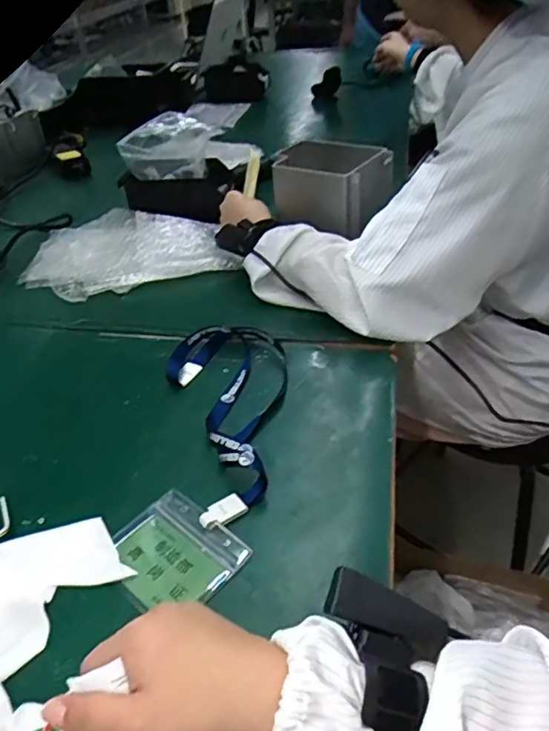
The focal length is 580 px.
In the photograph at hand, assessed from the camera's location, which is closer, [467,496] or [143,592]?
[143,592]

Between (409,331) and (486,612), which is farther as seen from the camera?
(486,612)

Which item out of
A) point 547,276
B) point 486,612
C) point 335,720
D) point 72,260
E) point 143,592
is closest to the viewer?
point 335,720

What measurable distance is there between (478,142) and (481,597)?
69.9 centimetres

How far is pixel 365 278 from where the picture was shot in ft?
2.053

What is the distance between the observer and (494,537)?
4.184 ft

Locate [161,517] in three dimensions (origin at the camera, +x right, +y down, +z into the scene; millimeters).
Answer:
(-92, 124, 474)

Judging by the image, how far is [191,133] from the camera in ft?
2.860

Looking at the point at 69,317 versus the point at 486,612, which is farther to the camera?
the point at 486,612

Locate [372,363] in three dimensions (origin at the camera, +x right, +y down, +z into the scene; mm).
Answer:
(103, -2, 611)

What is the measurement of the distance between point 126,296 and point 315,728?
58.4 centimetres

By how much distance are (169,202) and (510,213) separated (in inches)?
19.83

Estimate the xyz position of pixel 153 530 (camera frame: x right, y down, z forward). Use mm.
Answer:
(-97, 132, 465)

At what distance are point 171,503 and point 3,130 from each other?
2.960ft

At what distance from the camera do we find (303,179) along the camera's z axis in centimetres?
78.6

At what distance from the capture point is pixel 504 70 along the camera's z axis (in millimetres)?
600

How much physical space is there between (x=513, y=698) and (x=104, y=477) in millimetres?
357

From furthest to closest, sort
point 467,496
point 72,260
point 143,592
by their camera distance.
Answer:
1. point 467,496
2. point 72,260
3. point 143,592

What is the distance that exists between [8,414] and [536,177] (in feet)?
1.897

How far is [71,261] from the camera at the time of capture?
81.0cm

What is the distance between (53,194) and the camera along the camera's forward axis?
114.5 cm

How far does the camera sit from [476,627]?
911 mm

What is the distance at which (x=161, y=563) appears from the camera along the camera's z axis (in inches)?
17.41
